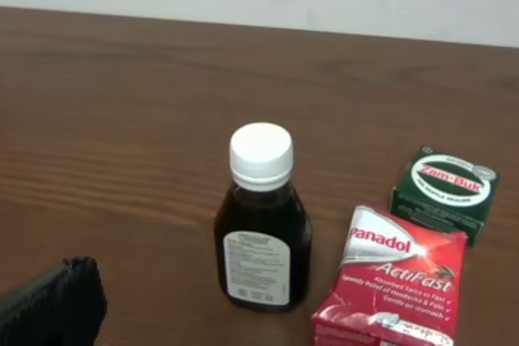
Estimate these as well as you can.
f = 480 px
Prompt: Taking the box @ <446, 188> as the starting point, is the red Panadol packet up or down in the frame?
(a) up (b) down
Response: (b)

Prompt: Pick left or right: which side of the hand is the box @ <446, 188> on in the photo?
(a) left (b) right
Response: (b)

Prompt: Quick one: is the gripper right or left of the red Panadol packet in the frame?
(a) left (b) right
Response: (a)

